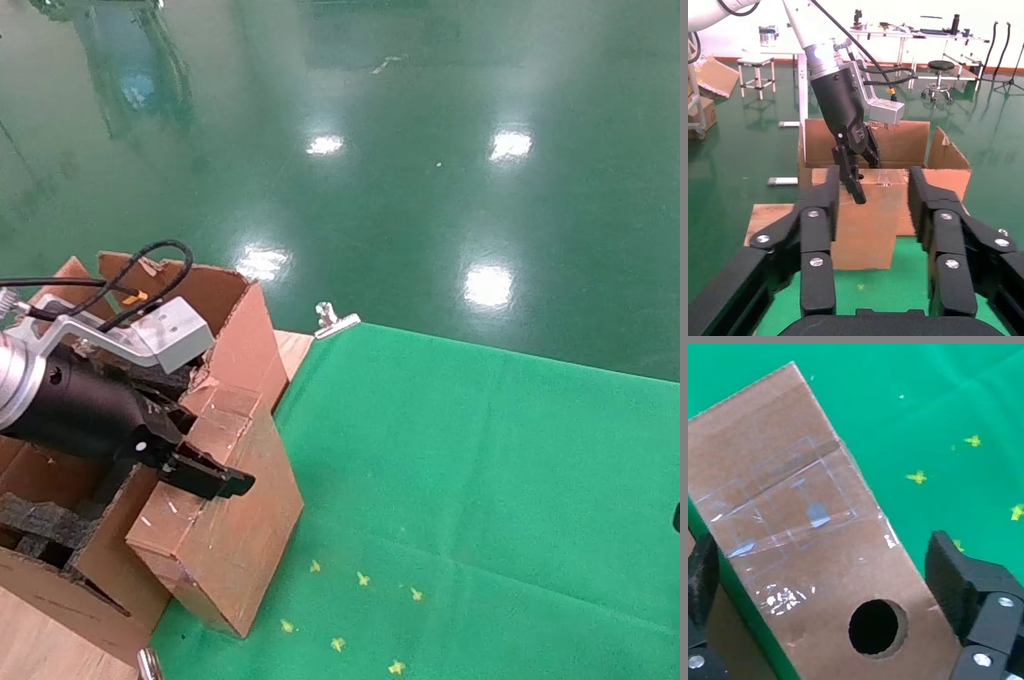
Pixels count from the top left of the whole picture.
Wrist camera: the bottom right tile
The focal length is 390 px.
(1) How far does the camera sit from the spot at pixel (x=690, y=382)? Roughly is fine. Reply in plain English.
Solution: It's about 34 centimeters away.
(2) How far does the camera sit from the spot at pixel (x=918, y=457)? Roughly is fine. Reply in plain English.
Solution: It's about 39 centimeters away.
(3) How far does the camera sit from the spot at pixel (x=865, y=413)? Roughly is fine. Reply in plain English.
Solution: It's about 37 centimeters away.
(4) How far does the camera sit from the spot at pixel (x=715, y=370)? Roughly is fine. Reply in plain English.
Solution: It's about 34 centimeters away.
(5) How far does the camera sit from the spot at pixel (x=1005, y=558)? Roughly is fine. Reply in plain English.
Solution: It's about 41 centimeters away.
(6) How far does the camera sit from the spot at pixel (x=714, y=363)? Roughly is fine. Reply in plain English.
Solution: It's about 34 centimeters away.
(7) Give me the depth of the spot at pixel (x=908, y=518). Roughly is fine. Reply in plain English.
Solution: Around 39 centimeters.
(8) How much is the distance from the spot at pixel (x=714, y=363) to the spot at pixel (x=908, y=518)? Roughly is fine. Reply in plain English.
Solution: It's about 23 centimeters.
